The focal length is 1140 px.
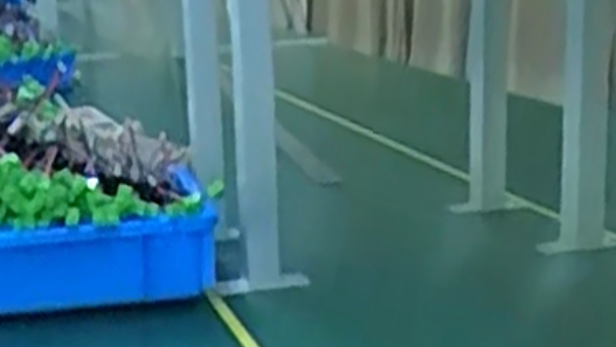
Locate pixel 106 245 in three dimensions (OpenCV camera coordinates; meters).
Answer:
(-0.176, 0.063, 0.986)

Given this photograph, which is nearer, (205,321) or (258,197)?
(205,321)

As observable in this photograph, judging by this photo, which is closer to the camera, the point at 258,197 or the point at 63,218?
the point at 63,218

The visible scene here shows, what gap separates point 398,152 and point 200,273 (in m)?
0.940

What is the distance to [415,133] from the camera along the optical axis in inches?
72.06

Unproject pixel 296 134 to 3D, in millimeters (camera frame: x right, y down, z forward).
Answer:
(-24, -78, 2304)

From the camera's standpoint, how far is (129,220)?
3.216ft

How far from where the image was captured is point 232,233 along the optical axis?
1.286m

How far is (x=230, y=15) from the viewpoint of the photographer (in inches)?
47.81

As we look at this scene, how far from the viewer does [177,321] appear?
97.8 centimetres

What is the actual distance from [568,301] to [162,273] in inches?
23.36

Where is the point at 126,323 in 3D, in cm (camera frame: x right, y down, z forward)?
(-15.7, 12.9, 97.3)

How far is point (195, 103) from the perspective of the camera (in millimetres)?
1380

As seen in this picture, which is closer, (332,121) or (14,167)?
(14,167)

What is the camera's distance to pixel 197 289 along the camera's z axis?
1.010m

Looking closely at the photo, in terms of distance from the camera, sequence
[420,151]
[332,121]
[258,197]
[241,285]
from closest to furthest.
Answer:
[241,285] → [258,197] → [420,151] → [332,121]

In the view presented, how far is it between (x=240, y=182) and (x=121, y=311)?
0.310 metres

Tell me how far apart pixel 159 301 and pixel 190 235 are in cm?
6.8

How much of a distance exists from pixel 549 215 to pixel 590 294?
0.107 meters

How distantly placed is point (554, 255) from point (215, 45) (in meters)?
0.462

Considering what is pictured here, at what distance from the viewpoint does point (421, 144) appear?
181.8cm

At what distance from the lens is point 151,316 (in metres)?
0.989

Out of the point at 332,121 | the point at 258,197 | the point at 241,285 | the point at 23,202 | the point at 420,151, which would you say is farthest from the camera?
the point at 332,121
